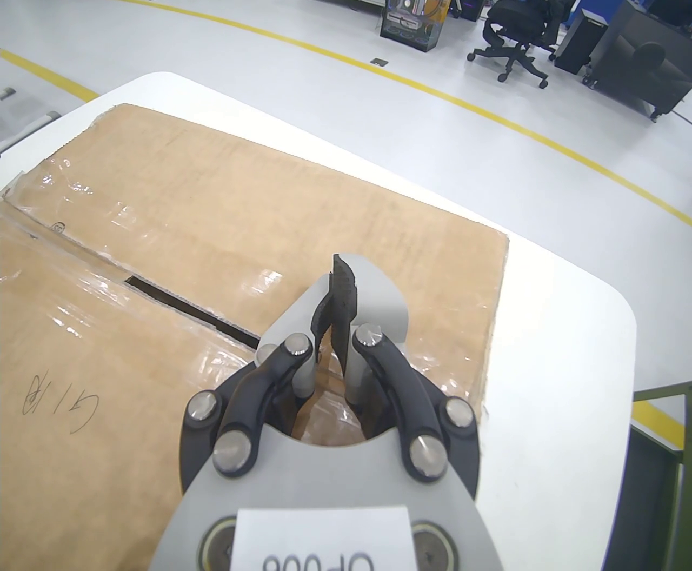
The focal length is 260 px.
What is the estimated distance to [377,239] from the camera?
145 millimetres

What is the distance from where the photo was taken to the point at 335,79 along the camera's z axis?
173.0 centimetres

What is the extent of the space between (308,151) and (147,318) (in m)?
0.395

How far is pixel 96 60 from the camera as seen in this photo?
177.3 centimetres

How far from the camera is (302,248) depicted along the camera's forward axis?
138 mm

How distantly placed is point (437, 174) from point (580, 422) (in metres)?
1.329

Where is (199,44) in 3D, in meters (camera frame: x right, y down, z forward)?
(-1.034, -1.847, 1.910)

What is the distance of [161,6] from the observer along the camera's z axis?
232.5 centimetres

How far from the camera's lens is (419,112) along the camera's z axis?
1.608 m

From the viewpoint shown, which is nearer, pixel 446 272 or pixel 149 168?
pixel 446 272

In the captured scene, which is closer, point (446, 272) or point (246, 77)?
point (446, 272)

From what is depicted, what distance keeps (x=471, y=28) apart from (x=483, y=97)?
1.514 m

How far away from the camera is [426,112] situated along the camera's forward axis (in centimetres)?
161.2

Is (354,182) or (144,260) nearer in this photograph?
(144,260)

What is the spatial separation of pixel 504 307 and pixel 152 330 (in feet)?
1.164

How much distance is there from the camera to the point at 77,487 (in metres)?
0.082

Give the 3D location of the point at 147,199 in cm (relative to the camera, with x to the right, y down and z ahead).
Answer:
(-10.9, -4.7, 15.1)

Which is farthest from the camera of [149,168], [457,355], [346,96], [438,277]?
[346,96]

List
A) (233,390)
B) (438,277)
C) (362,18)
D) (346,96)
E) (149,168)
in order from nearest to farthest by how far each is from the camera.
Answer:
(233,390)
(438,277)
(149,168)
(346,96)
(362,18)

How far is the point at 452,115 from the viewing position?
5.311 ft

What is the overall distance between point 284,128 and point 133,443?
0.492 metres

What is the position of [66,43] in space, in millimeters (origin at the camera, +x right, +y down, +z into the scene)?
(-2297, -2055, 1947)

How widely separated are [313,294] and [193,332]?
0.178 ft
